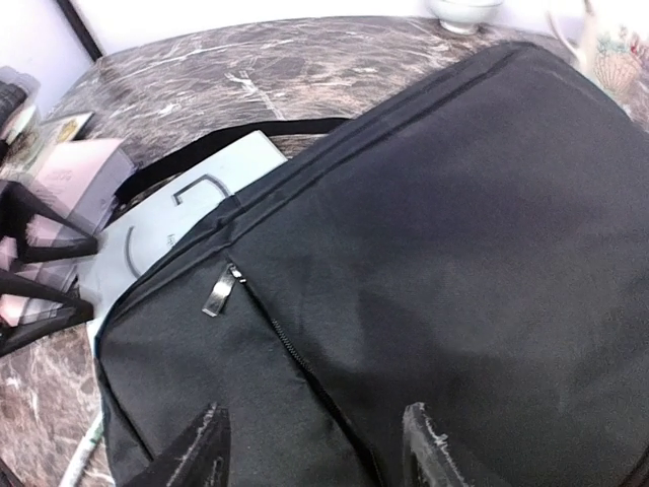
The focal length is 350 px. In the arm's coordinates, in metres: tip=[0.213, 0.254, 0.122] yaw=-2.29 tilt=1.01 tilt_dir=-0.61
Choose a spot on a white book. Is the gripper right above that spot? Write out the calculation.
White book: at (145, 233)
Spot straight below the gripper: (343, 427)
Error right in the image ≈ -0.163 m
Error up in the image ≈ 0.145 m
Image right, in the arm's axes = (cos(yaw), sin(yaw)) = (cos(-2.29), sin(-2.29)) = (-0.659, -0.752)
Image up, in the arm's axes = (-sin(yaw), cos(yaw)) = (0.752, -0.659)
Move = error right × image right + error up × image up = -0.163 × (-0.659, -0.752) + 0.145 × (0.752, -0.659) = (0.216, 0.027) m
Goal = tip + move = (0.213, 0.254) + (0.216, 0.027) = (0.429, 0.281) m
Length of the move = √(0.216² + 0.027²) = 0.218 m
Lined up (within 0.02 m)? 0.218 ≥ 0.02, so no
